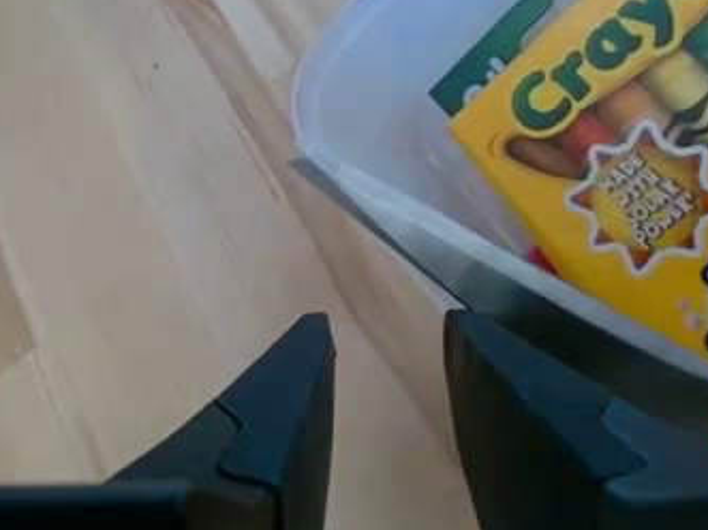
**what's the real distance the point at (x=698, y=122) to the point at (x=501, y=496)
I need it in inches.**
about 2.2 in

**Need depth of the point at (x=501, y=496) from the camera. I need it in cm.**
about 8.6 cm

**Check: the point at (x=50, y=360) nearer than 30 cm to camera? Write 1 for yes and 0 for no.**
1

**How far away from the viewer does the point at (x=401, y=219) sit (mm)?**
about 111 mm

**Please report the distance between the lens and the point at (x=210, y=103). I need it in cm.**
about 15.3 cm

